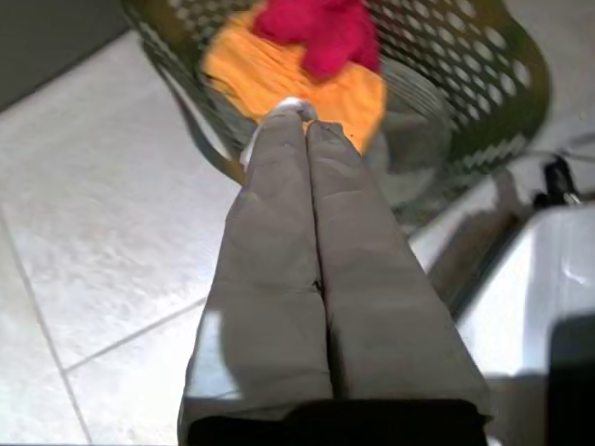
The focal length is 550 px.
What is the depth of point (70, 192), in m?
0.783
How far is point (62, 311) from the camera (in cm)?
75.1
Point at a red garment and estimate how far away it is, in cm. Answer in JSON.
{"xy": [315, 14], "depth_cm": 61.8}
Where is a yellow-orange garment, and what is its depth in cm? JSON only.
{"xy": [254, 71], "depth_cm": 67.0}
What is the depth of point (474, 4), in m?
0.485
